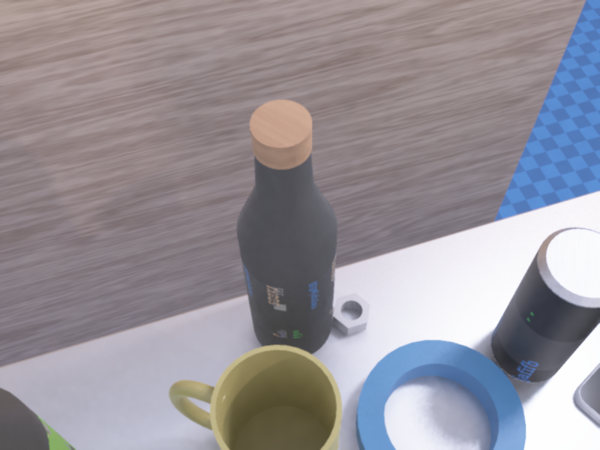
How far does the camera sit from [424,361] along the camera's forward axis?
484mm

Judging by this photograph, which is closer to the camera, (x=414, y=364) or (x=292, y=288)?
(x=292, y=288)

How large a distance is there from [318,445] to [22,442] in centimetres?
21.3

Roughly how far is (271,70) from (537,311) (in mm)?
365

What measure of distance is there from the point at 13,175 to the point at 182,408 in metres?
0.354

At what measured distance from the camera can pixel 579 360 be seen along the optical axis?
50.8 cm

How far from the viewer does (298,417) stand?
0.484 meters

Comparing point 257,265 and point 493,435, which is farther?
point 493,435

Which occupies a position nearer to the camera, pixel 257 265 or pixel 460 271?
pixel 257 265

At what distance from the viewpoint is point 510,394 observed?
470 mm

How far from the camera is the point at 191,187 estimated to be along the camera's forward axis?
2.561 feet

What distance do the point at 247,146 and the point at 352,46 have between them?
16.0cm

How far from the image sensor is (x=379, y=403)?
18.45 inches

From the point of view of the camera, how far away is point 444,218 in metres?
1.038

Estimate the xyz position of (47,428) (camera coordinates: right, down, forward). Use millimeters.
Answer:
(-132, 106, 361)

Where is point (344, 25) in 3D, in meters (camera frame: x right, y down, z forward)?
(0.042, -0.188, 0.651)

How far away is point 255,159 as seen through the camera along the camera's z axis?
0.348m
